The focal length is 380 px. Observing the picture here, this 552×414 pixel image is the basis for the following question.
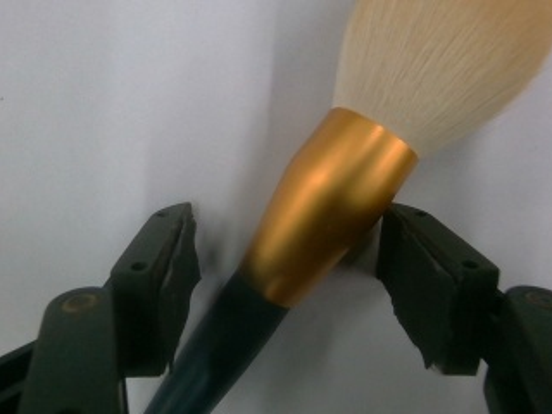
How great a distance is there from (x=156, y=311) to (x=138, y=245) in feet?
0.05

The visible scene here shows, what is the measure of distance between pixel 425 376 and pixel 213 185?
0.08 metres

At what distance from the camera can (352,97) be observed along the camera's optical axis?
0.08 m

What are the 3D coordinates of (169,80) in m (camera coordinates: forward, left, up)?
(0.100, 0.029, 0.035)

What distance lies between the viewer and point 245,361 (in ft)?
0.30

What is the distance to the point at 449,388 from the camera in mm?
113

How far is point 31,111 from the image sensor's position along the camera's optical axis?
0.10m

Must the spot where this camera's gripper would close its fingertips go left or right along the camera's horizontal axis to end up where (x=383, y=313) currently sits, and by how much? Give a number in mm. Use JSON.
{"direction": "right", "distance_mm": 29}

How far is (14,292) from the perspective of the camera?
10.0 centimetres

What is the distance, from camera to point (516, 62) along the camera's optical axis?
7.4 cm

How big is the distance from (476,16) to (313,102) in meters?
0.04

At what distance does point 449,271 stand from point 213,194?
0.06 m

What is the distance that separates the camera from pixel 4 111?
0.10 m

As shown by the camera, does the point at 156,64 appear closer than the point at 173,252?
No

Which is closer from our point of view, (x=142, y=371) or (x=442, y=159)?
(x=142, y=371)

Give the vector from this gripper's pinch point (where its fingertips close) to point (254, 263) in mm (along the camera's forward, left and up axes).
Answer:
(-26, 7, -6)

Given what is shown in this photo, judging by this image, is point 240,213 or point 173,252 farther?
point 240,213

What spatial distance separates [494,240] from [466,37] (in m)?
0.06

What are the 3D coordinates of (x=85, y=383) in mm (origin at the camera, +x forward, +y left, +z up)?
(44, 24, -22)

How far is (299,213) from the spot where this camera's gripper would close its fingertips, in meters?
0.03

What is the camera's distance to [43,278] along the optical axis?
0.10 meters

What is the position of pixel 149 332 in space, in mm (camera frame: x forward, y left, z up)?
(64, 22, -22)

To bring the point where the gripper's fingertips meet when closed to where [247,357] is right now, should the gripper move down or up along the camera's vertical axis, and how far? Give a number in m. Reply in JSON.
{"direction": "down", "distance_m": 0.030}

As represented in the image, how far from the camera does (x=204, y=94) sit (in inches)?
3.99

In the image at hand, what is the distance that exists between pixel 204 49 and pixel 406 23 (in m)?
0.05
